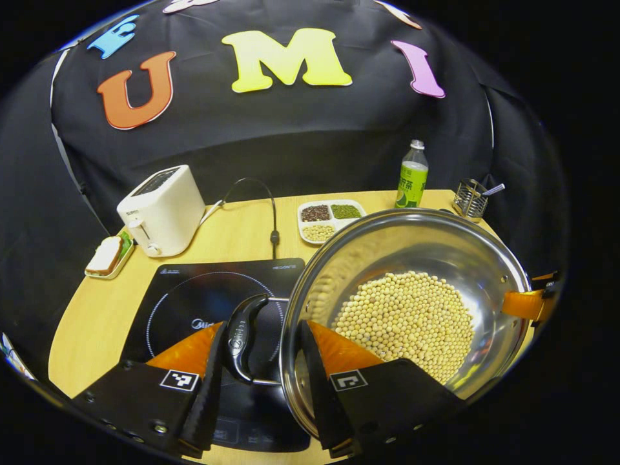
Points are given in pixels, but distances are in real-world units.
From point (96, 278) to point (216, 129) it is 0.590 meters.
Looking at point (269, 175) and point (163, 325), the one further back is point (269, 175).
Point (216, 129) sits 0.490 meters from the camera.
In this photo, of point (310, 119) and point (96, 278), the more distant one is point (310, 119).
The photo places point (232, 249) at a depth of 0.421 meters.
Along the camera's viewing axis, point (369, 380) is 0.062 meters out.
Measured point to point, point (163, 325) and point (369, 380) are 0.290 meters apart.
